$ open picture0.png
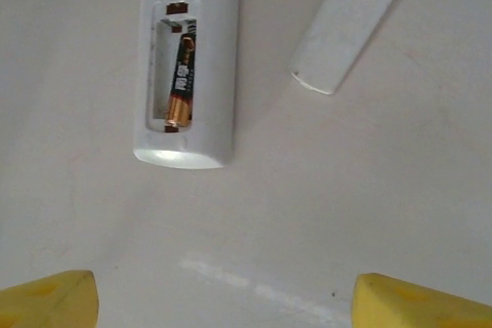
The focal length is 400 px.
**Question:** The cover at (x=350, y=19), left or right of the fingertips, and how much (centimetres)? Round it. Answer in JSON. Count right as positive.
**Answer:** {"right_cm": 5}

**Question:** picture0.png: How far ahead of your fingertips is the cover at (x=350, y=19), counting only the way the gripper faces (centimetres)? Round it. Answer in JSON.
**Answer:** {"answer_cm": 10}

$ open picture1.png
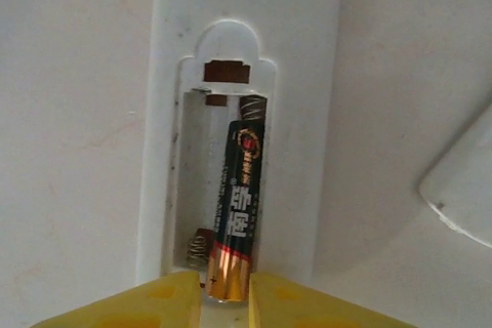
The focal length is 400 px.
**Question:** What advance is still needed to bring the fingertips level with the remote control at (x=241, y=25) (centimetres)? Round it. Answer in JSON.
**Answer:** {"answer_cm": 3}

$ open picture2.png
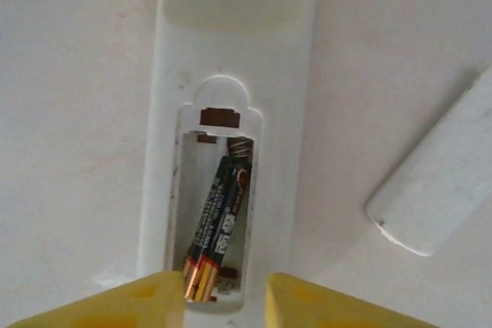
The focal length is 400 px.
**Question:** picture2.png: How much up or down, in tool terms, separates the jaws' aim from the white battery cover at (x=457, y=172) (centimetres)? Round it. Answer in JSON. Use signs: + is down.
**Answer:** {"down_cm": -1}

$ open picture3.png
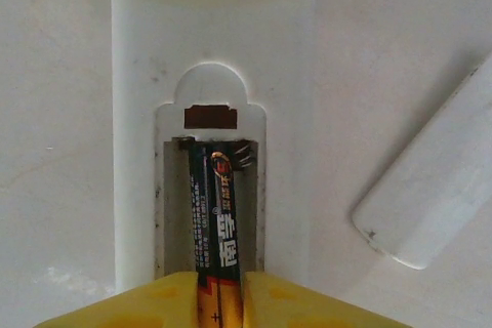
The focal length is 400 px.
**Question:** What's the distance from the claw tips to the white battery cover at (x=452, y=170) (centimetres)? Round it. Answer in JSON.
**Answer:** {"answer_cm": 7}

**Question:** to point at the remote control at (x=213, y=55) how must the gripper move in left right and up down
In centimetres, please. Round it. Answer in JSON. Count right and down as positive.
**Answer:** {"right_cm": 0, "down_cm": -5}

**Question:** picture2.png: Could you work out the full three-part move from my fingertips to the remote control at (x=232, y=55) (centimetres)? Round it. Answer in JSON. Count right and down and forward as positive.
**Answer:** {"right_cm": 0, "down_cm": -4, "forward_cm": 5}

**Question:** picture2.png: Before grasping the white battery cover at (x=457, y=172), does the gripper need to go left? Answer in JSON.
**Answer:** {"answer": false}

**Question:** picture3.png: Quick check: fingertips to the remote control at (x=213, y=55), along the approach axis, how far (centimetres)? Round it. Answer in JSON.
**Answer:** {"answer_cm": 2}

